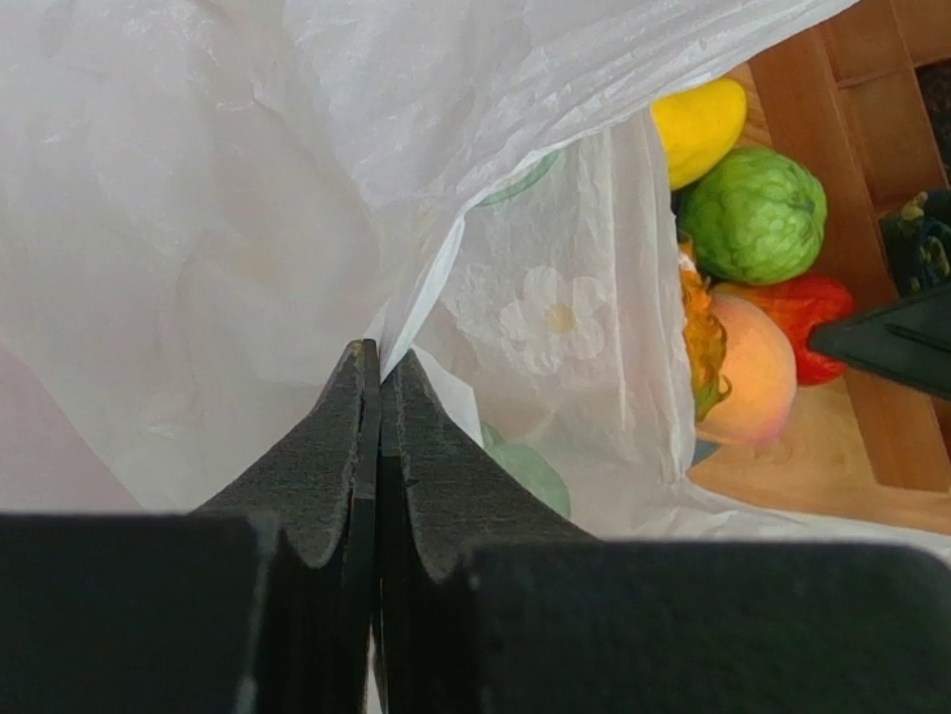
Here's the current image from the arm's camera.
(1) Could a parallel gripper set to 3 centimetres close around the green round fruit at <754, 209>? True or false?
Solution: false
